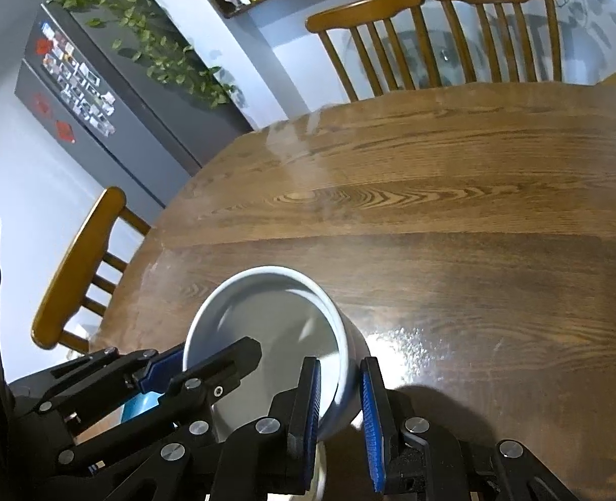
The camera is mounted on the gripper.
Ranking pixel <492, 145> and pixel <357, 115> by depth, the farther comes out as pixel <357, 115>.
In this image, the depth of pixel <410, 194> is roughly 33cm.
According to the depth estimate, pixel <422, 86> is 110cm from the camera.
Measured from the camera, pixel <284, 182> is 47cm away.
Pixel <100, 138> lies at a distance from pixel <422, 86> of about 150cm.
